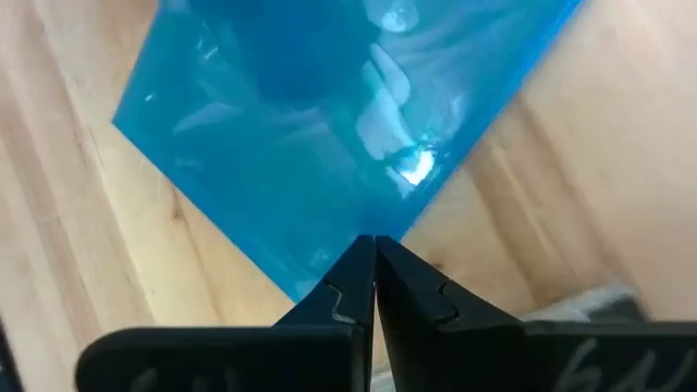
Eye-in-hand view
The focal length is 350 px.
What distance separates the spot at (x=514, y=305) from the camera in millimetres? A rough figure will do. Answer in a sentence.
The spot at (x=514, y=305) sits about 110 mm away.
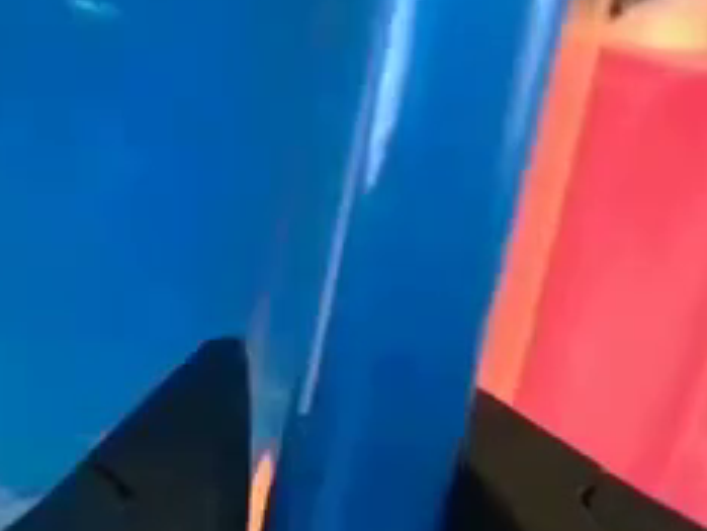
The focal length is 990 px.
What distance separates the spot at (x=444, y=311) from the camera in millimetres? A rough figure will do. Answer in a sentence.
The spot at (x=444, y=311) sits about 69 mm away.
